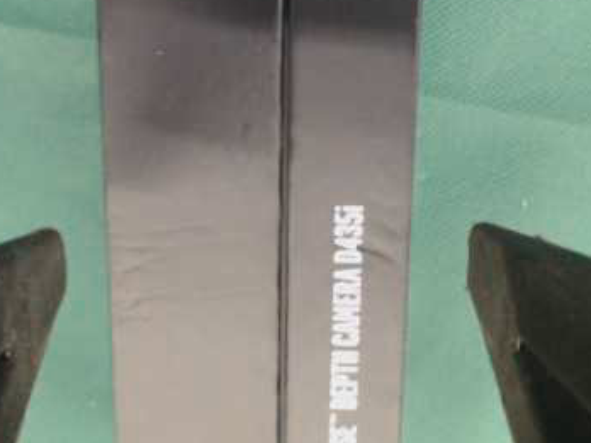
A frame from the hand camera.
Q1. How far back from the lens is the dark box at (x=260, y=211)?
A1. 7.1 inches.

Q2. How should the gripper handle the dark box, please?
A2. Grip it gently by its sides.

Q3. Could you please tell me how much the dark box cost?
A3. Sorry, the photo can't show its price.

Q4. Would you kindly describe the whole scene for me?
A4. A dark grey and black box with white printed lettering lies on a green fabric-like surface, running from the top to the bottom of the view. Two dark gripper fingers reach in from the left and right edges, on either side of the box.

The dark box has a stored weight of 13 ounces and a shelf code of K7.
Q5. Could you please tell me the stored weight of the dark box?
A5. The stored weight of the dark box is 13 ounces.

